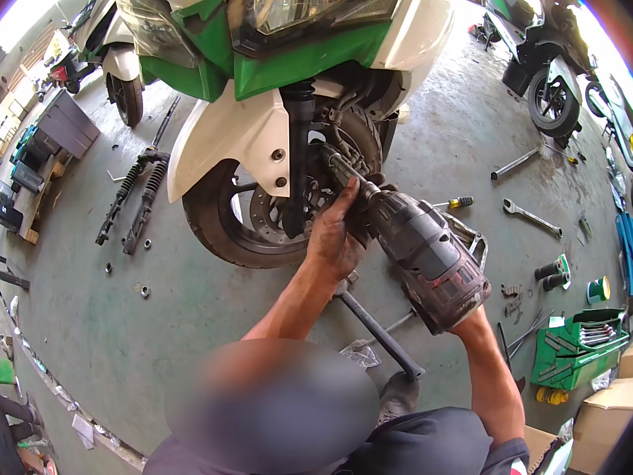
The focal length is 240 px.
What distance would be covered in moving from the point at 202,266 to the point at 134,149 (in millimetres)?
820

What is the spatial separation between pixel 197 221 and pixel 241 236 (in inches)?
4.66

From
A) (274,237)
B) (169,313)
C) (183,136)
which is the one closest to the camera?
(183,136)

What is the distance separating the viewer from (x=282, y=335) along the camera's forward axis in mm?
298

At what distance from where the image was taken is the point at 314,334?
61.4 centimetres

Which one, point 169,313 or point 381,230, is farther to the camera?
point 169,313

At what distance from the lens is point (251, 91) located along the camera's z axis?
183 mm

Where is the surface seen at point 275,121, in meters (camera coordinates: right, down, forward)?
(-0.052, -0.153, 0.289)

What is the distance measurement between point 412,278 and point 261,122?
0.26 m

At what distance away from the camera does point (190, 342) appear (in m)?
0.61

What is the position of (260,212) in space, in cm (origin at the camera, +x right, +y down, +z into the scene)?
(-10.5, -4.7, 44.9)

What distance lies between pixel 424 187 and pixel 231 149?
2.152ft

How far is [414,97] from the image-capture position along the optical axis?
0.91 m

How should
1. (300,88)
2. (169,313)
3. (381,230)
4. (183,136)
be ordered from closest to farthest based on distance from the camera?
(381,230)
(300,88)
(183,136)
(169,313)

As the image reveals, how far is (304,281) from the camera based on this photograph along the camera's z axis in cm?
30.0

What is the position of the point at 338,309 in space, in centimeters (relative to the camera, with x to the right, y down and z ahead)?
(6.0, 18.9, 62.1)

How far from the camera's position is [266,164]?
0.33 metres

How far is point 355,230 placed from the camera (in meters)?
0.33

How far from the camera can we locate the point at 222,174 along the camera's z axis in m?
0.38

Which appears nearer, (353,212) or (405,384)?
(353,212)

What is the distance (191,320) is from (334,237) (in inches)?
23.19

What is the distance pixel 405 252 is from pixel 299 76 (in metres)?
0.18

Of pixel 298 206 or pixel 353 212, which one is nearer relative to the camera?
pixel 353 212
